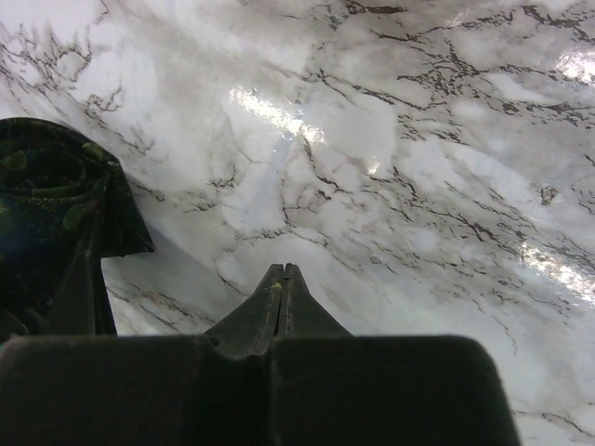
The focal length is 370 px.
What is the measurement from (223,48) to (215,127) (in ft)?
0.116

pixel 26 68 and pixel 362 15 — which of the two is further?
pixel 26 68

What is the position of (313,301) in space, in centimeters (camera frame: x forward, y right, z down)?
(10.4, 0.4, 2.2)

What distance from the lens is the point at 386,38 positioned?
129mm

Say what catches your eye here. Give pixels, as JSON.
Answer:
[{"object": "rolled tie", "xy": [51, 218]}]

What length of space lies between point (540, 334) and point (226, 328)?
0.130 m

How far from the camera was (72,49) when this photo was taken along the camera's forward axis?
19.4 centimetres

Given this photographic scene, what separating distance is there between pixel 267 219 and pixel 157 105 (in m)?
0.081

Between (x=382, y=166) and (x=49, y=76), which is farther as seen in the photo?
(x=49, y=76)

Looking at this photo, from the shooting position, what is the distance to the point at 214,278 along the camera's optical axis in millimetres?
214

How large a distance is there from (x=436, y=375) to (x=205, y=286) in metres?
0.203

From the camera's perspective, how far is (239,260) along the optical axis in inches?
7.87

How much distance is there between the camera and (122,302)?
268mm

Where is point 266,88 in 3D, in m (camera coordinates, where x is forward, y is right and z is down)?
(0.156, -0.014, -0.058)

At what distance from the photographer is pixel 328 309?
0.612ft

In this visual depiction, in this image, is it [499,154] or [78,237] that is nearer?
[499,154]

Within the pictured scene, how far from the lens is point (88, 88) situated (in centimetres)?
20.0

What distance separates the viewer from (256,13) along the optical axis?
0.145 meters
